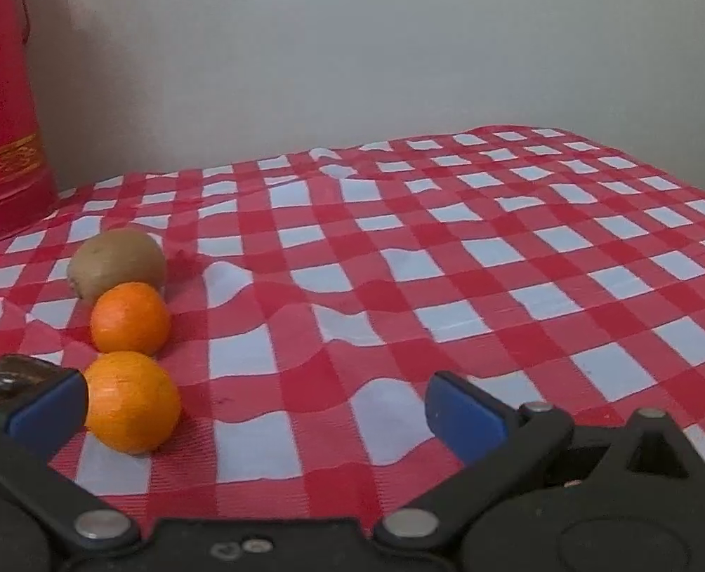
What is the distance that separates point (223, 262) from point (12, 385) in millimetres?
150

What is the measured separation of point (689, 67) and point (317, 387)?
0.790 m

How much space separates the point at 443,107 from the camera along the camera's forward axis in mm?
576

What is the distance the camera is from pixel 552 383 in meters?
0.211

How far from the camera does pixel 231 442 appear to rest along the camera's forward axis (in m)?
0.189

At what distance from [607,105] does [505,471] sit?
704 mm

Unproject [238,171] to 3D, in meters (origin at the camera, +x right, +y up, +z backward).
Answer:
(-0.109, 0.110, -0.487)

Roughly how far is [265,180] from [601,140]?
1.584 ft

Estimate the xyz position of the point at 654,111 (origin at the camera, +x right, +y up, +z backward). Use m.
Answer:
(0.464, 0.243, -0.656)

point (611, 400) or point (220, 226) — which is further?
point (220, 226)

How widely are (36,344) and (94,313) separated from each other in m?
0.056

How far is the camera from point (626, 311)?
254mm

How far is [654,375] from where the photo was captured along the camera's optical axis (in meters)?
0.208

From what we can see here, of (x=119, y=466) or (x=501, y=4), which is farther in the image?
(x=501, y=4)

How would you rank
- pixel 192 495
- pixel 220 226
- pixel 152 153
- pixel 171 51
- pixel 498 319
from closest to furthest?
pixel 192 495 → pixel 498 319 → pixel 220 226 → pixel 171 51 → pixel 152 153

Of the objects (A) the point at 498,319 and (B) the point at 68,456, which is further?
(A) the point at 498,319

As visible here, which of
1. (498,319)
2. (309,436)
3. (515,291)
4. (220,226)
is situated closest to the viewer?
(309,436)

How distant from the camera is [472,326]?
0.828 ft

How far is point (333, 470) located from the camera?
0.579 feet

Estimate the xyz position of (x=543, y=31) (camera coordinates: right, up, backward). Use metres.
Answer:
(0.249, 0.304, -0.564)

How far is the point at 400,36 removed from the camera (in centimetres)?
52.7

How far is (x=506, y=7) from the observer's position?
1.772 ft

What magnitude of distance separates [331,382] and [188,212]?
240 millimetres
